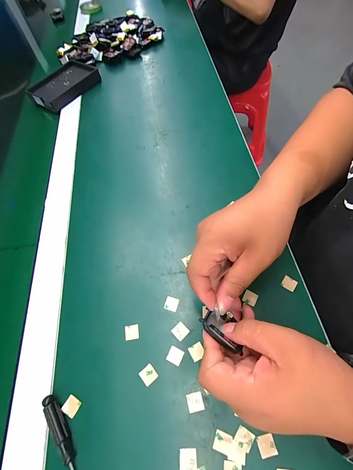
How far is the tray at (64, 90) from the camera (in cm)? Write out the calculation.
Edges: (37, 105), (91, 66)
Real size ≈ 14.5 cm
Apparent size = sqrt((91 - 37)^2 + (105 - 66)^2) = 67 px
Focal length ≈ 230 px
Depth = focal length * real size / apparent size = 230 * 14.5 / 67 = 49.8 cm
